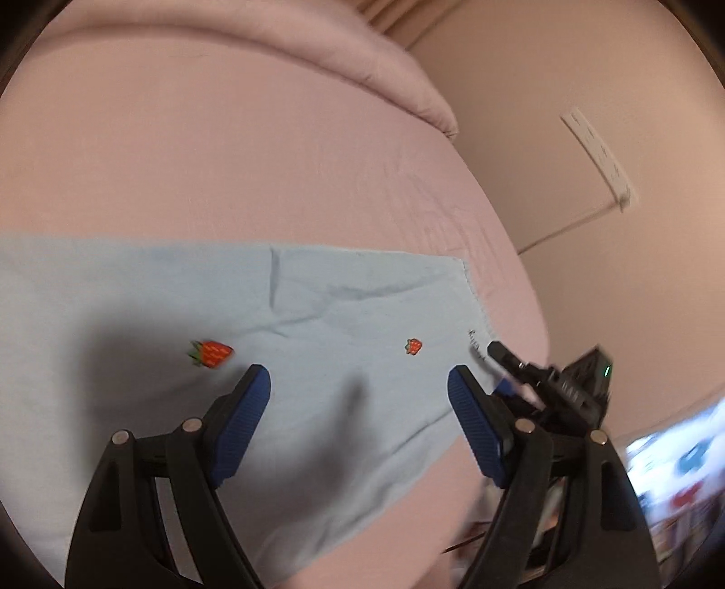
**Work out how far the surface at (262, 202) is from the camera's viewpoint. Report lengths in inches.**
8.7 in

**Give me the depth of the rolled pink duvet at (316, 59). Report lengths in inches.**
13.8 in

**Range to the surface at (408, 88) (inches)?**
20.9 in

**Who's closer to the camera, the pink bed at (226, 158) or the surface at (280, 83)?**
the pink bed at (226, 158)

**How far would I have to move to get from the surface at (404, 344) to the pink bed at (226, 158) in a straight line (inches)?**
9.4 in

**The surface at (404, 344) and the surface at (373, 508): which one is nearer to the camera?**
the surface at (373, 508)

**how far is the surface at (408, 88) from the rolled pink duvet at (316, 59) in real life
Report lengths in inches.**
10.9 in

